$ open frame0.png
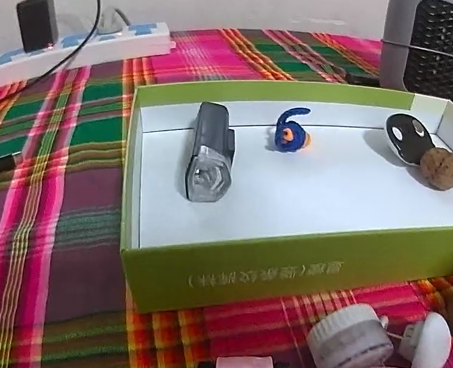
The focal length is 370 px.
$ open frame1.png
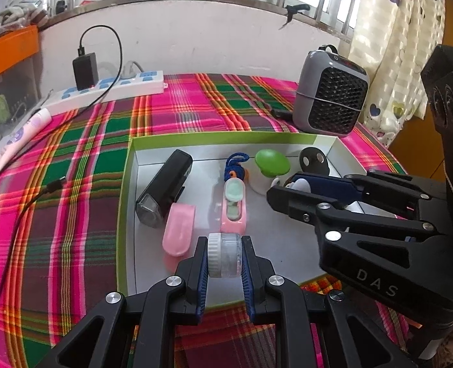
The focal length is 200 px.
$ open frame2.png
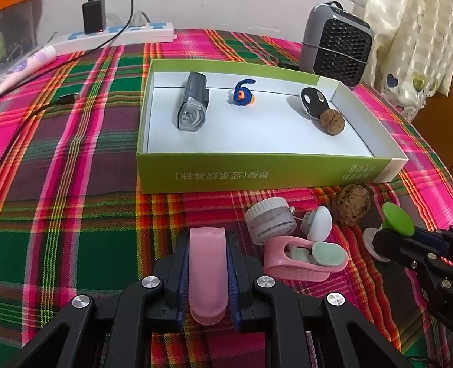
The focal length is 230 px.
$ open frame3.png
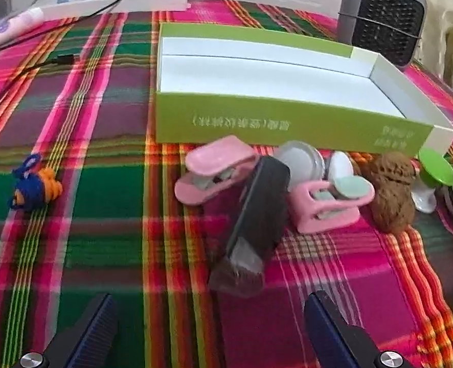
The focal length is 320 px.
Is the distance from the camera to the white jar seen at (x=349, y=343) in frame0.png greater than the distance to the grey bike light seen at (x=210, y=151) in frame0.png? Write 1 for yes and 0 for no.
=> 0
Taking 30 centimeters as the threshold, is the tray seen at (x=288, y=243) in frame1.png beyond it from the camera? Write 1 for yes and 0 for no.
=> 0
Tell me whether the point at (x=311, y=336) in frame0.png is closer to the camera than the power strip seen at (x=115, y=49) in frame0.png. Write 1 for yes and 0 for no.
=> 1
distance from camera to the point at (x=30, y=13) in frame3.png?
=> 32.2 centimeters, roughly.
